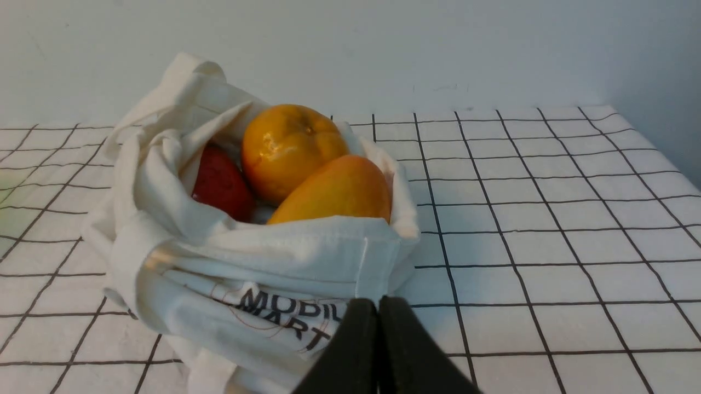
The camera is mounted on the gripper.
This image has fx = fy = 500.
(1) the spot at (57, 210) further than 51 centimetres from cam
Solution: No
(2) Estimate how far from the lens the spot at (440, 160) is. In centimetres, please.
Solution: I'd say 47.8 centimetres.
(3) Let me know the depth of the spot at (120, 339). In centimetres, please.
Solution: 30.2 centimetres.
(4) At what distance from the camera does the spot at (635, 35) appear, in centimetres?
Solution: The camera is 51.5 centimetres from the spot at (635, 35).
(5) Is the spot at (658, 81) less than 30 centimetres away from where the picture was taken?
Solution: No
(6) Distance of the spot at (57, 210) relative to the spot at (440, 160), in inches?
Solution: Looks like 13.2 inches.
